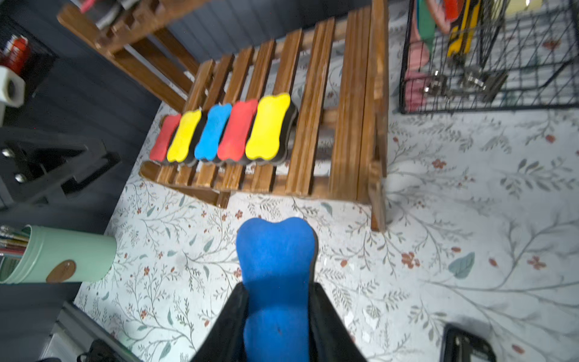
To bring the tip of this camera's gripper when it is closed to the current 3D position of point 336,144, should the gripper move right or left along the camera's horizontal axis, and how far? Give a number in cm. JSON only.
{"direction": "right", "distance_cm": 5.1}

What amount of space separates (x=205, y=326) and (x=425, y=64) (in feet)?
1.776

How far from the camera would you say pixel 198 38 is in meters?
0.619

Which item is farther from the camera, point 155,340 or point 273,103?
point 155,340

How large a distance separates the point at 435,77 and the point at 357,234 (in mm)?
231

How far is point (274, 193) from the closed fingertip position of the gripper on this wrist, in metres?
0.119

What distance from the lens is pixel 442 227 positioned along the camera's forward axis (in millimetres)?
252

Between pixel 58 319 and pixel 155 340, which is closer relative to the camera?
pixel 155 340

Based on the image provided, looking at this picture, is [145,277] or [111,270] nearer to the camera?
[145,277]

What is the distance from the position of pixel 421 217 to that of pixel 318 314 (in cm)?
25.8

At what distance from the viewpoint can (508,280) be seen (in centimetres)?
21.3

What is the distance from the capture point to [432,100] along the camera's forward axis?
309 millimetres

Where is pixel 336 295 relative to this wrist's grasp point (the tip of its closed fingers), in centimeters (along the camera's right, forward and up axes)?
(7.6, 17.9, -9.8)

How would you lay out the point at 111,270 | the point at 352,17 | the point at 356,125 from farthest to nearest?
1. the point at 111,270
2. the point at 352,17
3. the point at 356,125

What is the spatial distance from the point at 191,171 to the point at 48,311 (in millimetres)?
646

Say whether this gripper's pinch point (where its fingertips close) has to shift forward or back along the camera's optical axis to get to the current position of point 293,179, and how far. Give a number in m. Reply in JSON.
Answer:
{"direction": "forward", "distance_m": 0.100}

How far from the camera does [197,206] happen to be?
0.455 metres

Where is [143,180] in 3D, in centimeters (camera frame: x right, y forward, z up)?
(-40.0, 59.4, -0.8)

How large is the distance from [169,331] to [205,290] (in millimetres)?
99

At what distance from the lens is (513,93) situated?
270 millimetres

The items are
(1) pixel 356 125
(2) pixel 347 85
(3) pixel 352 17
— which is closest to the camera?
(1) pixel 356 125

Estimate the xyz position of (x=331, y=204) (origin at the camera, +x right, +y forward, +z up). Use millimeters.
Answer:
(82, 326, -40)

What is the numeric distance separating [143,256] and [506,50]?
75.2 cm

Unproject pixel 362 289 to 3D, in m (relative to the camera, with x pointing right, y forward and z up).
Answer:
(0.108, 0.264, -0.136)

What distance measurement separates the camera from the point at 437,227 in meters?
0.255

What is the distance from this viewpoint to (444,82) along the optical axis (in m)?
0.268

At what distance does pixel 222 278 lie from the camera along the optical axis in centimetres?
36.0
